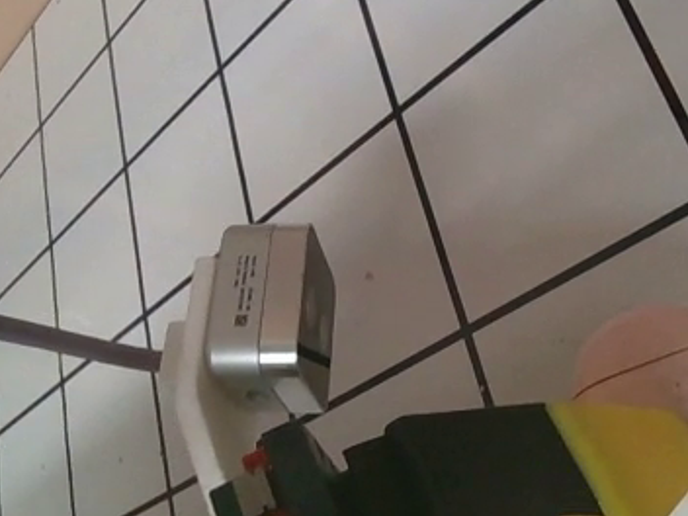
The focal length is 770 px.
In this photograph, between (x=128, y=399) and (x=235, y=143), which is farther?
(x=128, y=399)

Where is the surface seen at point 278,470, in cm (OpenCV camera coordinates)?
(-1.3, 4.2, 15.4)

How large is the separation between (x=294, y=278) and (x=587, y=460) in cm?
7.8

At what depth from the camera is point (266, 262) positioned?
0.188 m

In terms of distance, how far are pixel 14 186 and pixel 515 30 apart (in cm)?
44.6

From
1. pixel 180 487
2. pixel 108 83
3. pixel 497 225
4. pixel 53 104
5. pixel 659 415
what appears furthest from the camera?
pixel 53 104

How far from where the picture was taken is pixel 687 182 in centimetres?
22.8

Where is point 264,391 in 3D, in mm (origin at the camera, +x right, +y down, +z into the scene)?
(-18, 31, 182)

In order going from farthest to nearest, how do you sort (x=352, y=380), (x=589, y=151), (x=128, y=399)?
(x=128, y=399), (x=352, y=380), (x=589, y=151)

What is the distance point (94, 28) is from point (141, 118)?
0.111 meters

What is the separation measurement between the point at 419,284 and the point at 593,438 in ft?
0.478

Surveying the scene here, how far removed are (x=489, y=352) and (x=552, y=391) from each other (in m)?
0.029

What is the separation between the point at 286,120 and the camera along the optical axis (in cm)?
37.6

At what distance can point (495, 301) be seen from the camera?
272mm

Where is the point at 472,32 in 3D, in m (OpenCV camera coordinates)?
(0.050, -0.088, 0.301)

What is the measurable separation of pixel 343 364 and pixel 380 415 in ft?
0.097

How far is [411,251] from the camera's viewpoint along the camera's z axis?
305 millimetres

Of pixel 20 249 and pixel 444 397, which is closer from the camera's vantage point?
pixel 444 397

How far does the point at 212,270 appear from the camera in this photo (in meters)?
0.193

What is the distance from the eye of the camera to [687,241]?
0.737 feet

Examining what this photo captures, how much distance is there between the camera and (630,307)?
234mm

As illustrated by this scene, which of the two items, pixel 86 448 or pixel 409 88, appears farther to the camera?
pixel 86 448

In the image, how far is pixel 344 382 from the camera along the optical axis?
31.9 cm
